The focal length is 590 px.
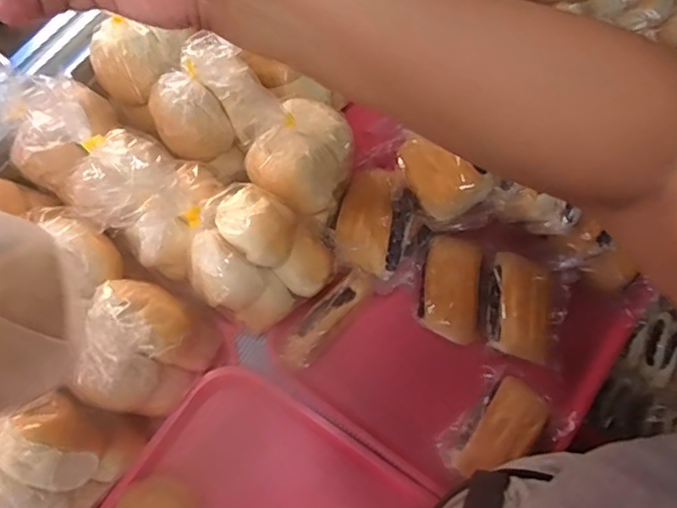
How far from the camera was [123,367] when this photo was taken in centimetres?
45.6

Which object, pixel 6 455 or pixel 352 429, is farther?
pixel 352 429

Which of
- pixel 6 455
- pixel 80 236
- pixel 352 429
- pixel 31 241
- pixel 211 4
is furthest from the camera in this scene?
pixel 352 429

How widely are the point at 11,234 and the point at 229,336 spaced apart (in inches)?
14.47

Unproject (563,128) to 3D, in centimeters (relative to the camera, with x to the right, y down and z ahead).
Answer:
(9.5, -5.3, 25.0)

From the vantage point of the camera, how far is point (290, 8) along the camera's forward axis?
236 millimetres

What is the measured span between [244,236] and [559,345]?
32.8 cm

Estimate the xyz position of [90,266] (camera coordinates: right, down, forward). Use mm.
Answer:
(-216, 11, 516)

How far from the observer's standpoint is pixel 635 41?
25.7 centimetres

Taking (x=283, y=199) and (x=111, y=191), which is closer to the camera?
(x=111, y=191)

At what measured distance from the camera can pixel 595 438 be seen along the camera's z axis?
74.3cm

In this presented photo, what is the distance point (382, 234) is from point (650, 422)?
47.9cm

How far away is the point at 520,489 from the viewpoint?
40.4 centimetres

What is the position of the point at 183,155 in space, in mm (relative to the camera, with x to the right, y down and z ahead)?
(-155, -98, 590)

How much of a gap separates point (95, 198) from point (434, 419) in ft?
1.418

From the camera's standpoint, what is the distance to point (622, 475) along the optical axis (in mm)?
296

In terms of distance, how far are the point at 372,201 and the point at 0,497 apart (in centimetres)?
40.3

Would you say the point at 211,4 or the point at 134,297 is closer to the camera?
the point at 211,4

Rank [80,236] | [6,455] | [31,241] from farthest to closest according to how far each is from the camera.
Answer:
1. [80,236]
2. [6,455]
3. [31,241]

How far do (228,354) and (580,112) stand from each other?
44.5 cm

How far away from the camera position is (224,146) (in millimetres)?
586

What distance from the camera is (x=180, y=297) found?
0.586 metres

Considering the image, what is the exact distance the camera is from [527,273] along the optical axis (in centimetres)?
60.6
